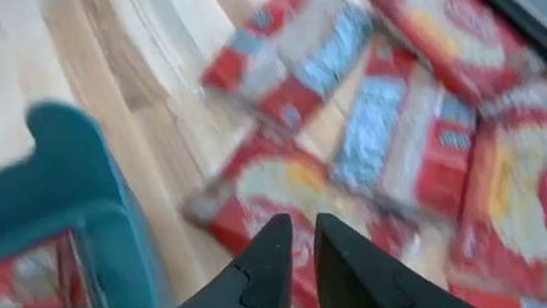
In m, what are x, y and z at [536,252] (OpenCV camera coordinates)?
(0.190, 0.072, 0.292)

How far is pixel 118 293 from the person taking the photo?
11.47 inches

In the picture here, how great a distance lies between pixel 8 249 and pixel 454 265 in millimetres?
340

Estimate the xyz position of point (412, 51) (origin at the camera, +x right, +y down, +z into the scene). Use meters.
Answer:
(0.127, -0.093, 0.372)

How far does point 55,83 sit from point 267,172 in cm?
23.7

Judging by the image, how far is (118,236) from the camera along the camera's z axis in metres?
0.31

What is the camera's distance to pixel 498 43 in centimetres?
37.6

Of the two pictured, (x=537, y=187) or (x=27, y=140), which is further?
(x=27, y=140)

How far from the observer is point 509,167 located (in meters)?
0.32

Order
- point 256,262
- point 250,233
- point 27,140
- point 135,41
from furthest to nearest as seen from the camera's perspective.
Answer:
point 135,41 → point 27,140 → point 250,233 → point 256,262

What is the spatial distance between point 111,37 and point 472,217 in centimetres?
37.8

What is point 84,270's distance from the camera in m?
0.29

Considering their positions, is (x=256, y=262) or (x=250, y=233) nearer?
(x=256, y=262)

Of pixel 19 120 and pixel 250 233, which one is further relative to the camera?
pixel 19 120

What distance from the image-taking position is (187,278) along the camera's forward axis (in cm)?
30.2

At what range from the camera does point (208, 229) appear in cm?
31.4

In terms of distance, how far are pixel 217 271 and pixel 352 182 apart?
4.88 inches

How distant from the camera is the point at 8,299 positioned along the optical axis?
263 mm

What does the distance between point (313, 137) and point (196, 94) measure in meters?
0.12

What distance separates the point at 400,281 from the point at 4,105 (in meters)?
0.43

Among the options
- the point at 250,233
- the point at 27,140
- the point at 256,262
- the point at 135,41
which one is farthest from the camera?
the point at 135,41

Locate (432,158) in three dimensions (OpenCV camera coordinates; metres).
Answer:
(0.126, 0.004, 0.322)

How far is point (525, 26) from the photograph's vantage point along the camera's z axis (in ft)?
1.27
